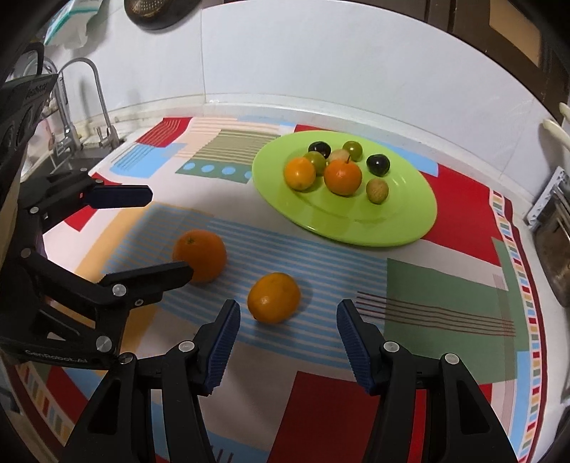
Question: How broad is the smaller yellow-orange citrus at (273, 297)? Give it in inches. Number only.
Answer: 1.4

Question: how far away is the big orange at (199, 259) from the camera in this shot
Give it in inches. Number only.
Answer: 5.4

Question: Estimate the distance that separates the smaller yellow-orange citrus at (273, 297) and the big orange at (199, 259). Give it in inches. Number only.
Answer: 2.2

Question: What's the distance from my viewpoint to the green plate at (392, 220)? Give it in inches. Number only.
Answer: 7.7

